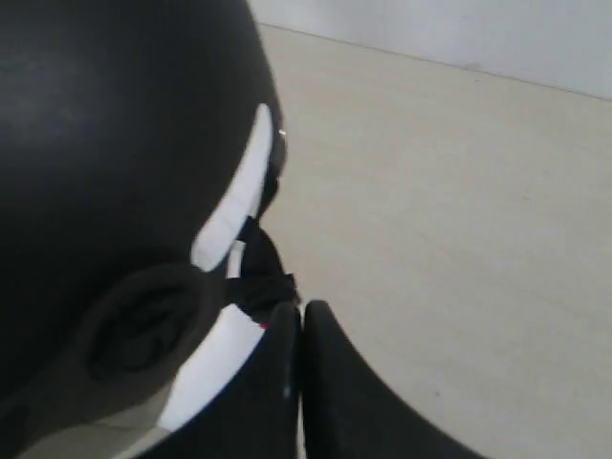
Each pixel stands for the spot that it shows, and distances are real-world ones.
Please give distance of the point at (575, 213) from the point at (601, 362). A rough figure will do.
roughly 14 cm
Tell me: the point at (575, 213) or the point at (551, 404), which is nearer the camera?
the point at (551, 404)
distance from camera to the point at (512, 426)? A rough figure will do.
roughly 35 cm
